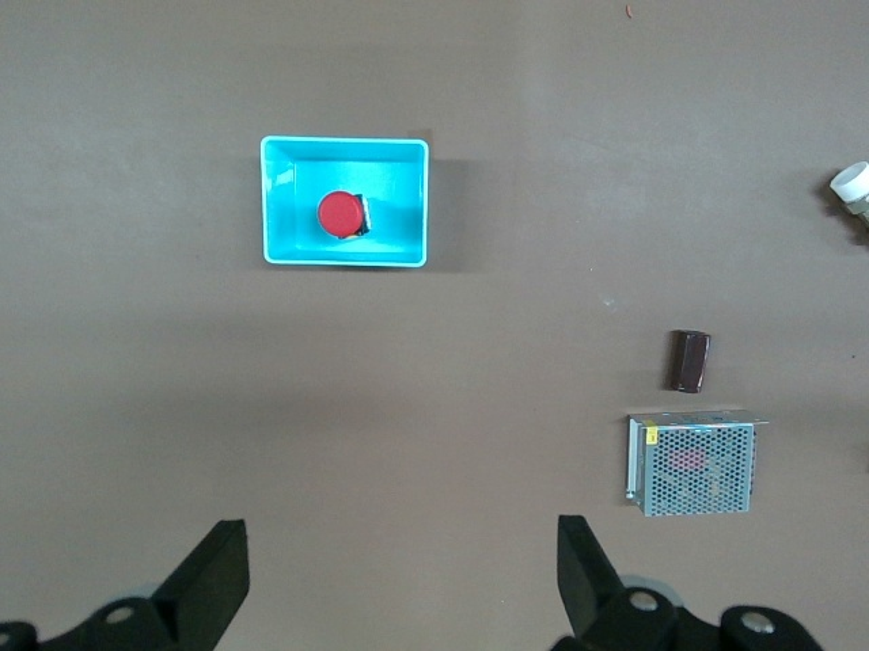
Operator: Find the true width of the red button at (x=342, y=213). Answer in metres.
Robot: 0.039
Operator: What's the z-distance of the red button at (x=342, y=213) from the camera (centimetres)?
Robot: 45.5
